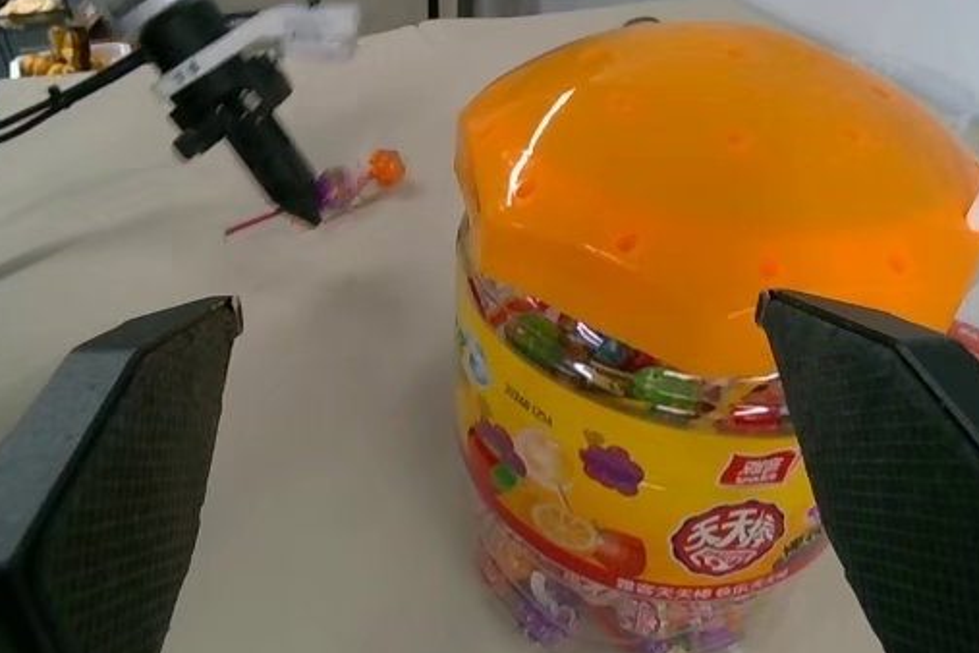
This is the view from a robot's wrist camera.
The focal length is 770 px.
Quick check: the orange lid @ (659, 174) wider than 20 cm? no
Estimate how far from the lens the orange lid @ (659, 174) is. It's about 17.4 cm away.
